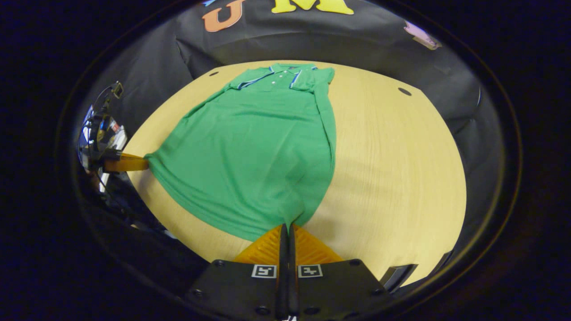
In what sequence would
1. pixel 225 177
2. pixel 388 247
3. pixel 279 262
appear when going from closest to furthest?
pixel 279 262 → pixel 388 247 → pixel 225 177

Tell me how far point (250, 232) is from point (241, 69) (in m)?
0.699

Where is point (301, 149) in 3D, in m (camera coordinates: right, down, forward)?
(0.023, -0.018, 0.208)

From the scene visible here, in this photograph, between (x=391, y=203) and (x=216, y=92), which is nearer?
(x=391, y=203)

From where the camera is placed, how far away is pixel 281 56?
20.36 inches

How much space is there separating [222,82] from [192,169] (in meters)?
0.424

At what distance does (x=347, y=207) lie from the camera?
5.94 inches

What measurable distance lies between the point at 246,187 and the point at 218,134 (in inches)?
5.54

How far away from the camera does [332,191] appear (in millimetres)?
165

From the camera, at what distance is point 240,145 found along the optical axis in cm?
22.6

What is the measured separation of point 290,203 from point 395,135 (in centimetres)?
23.1

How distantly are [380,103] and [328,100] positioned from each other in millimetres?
139

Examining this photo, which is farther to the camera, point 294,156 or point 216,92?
point 216,92

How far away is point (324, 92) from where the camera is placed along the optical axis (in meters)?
0.288

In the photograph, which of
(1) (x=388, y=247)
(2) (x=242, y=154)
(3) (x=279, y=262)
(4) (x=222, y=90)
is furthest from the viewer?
(4) (x=222, y=90)

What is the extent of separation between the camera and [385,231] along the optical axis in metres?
0.123

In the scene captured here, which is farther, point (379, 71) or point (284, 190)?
point (379, 71)

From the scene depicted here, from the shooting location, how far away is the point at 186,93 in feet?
1.511

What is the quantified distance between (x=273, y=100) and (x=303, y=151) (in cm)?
17.1

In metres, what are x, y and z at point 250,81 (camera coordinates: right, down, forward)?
(-0.107, -0.274, 0.367)

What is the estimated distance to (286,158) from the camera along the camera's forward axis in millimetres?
201

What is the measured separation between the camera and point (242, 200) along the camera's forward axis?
0.169 metres

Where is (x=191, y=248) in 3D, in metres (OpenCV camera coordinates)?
(-0.131, 0.138, 0.131)
